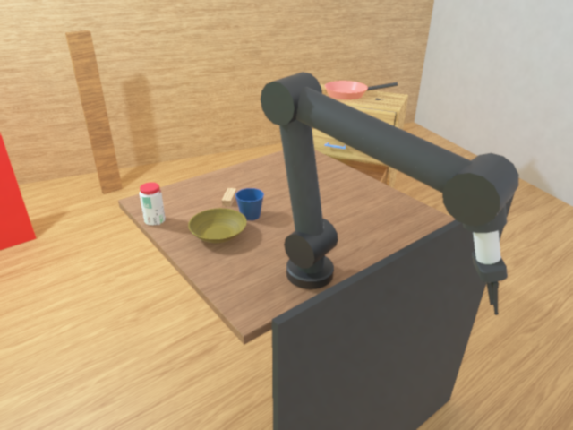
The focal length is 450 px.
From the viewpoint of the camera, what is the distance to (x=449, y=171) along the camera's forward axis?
0.80m

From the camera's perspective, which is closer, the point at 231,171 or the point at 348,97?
the point at 231,171

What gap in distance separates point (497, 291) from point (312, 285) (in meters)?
0.46

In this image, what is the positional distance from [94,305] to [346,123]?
5.966ft

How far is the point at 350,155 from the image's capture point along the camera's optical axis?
2.58 metres

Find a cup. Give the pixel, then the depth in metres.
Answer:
(250, 208), 1.432 metres

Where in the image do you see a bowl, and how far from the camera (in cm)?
[217, 225], 143.6 cm

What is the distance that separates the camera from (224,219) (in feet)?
4.74

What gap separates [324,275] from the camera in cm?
118.3

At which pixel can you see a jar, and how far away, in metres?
(152, 203), 1.392 metres

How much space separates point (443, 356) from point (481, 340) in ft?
2.13

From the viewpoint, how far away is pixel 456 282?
1325 mm

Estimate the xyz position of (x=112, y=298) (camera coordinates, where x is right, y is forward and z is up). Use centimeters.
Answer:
(-87.4, 228.2, -42.0)

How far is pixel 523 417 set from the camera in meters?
1.75

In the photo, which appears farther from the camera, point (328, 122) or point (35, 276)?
point (35, 276)

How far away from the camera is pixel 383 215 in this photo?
59.29 inches

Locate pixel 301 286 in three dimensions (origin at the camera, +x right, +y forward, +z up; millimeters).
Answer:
(38, 1183, -185)

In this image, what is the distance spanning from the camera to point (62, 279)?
2.40m

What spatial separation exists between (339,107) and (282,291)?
0.50m

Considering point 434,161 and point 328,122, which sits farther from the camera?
point 328,122
